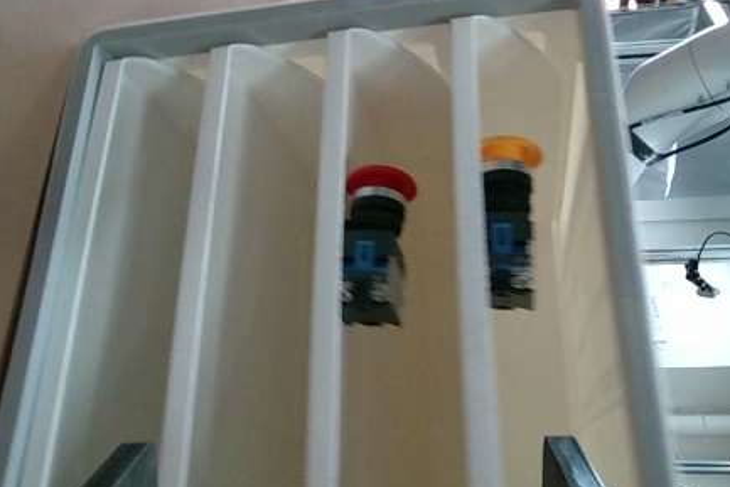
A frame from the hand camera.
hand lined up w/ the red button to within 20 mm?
No.

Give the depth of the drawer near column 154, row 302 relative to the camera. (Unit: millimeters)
358 mm.

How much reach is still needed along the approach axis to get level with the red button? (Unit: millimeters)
156 mm.

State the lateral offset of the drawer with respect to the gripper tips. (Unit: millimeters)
Left: 122 mm.

